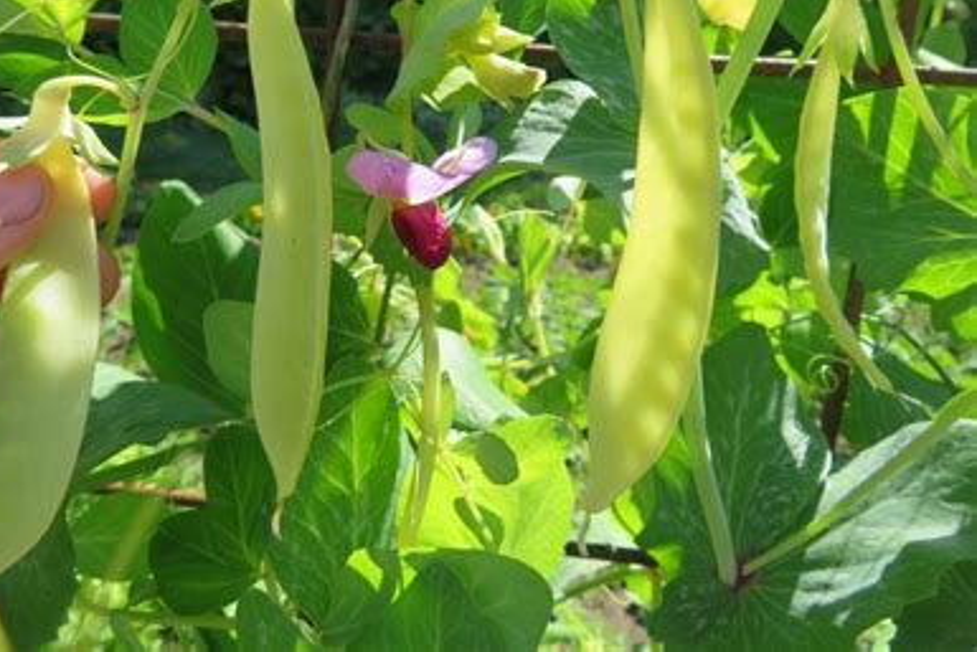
Ranking the pea flower located at (419,191) and the flat green pea pod located at (661,237) by depth, the farther comes out as the pea flower.
The estimated width of the plant stalk located at (709,483) is 3 millimetres.
To fit around the pea flower located at (419,191), the fingers should spread 20 millimetres.
